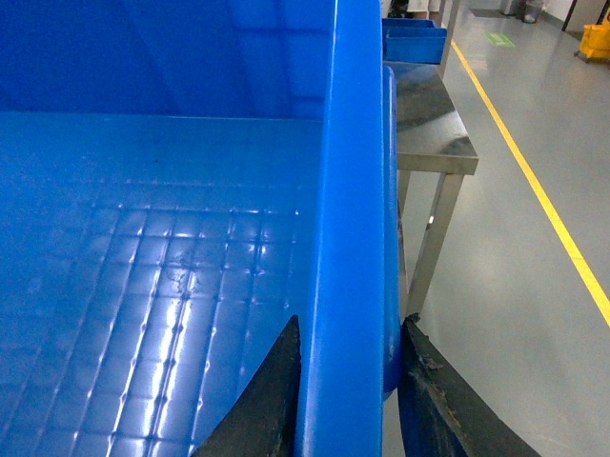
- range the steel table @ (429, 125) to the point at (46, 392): 83.3 centimetres
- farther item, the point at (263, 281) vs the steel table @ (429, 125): The steel table @ (429, 125)
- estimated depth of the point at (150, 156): 29.6 centimetres
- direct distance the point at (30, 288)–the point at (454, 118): 84.9 centimetres
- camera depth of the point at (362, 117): 9.6 centimetres
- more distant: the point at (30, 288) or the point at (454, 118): The point at (454, 118)
